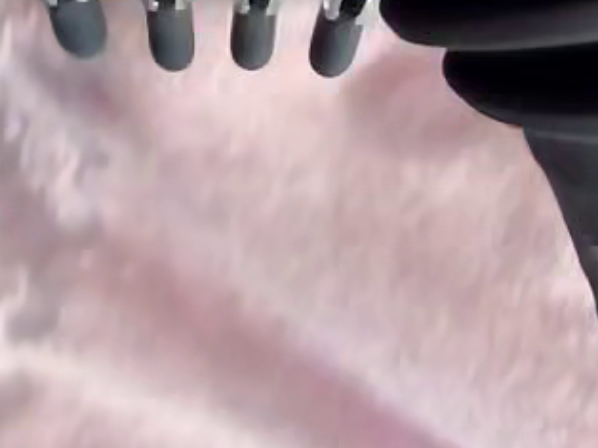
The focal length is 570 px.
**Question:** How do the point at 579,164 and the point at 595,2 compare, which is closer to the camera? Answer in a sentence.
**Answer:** The closer one is the point at 595,2.

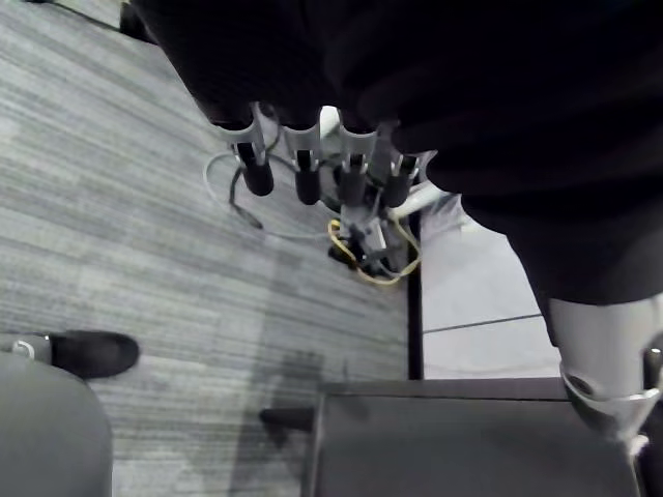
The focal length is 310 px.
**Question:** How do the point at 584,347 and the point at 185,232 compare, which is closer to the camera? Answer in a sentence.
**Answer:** The closer one is the point at 584,347.

